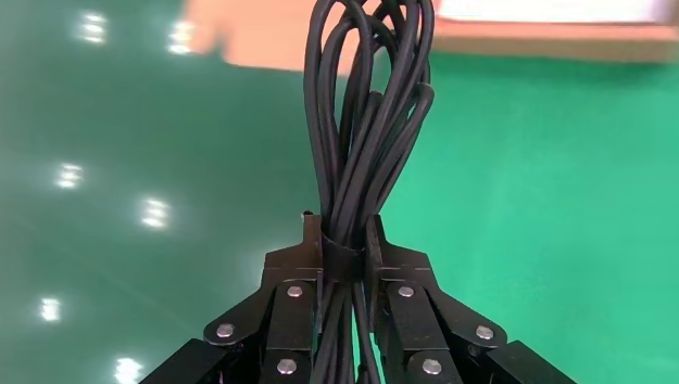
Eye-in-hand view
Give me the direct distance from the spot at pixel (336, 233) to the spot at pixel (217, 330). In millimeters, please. The distance is about 63 mm.
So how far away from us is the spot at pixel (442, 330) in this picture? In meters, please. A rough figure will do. It's 0.11 m away.
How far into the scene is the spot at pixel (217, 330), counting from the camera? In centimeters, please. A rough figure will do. Depth: 10 cm.
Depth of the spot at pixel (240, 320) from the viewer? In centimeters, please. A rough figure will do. About 11 cm.
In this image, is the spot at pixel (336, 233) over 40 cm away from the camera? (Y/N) N
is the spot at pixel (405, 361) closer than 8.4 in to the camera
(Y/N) Y
